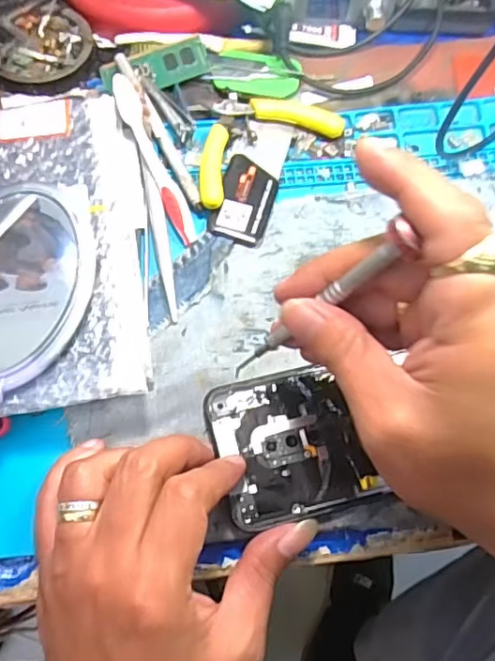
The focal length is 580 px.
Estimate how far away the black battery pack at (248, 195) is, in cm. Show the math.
Opposite edges: (256, 163), (231, 240)
Real span ≈ 4.8 cm
Apparent span = √((256 - 231)² + (240 - 163)²) = 81 px
Distance from the camera = focal length · real span / apparent span = 580 · 4.8 / 81 = 34.4 cm
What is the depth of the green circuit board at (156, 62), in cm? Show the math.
Opposite edges: (104, 86), (207, 52)
Real span ≈ 7.0 cm
Apparent span = √((207 - 104)² + (86 - 52)²) = 108 px
Distance from the camera = focal length · real span / apparent span = 580 · 7.0 / 108 = 37.6 cm
